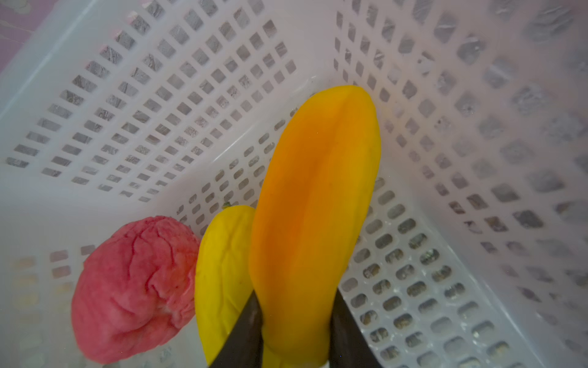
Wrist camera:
TCP to the pink-red fruit at (133,287) along tool axis ... 1.2 centimeters
Image up/down needed from the gripper axis for the yellow fruit at (222,270) ... up
fingers to the white basket at (160,111) forward along the tool axis ... 7.2 centimeters
the yellow fruit at (222,270) side relative to gripper (left/right) ... left
lens-to-yellow fruit at (222,270) distance ... 9.1 centimeters
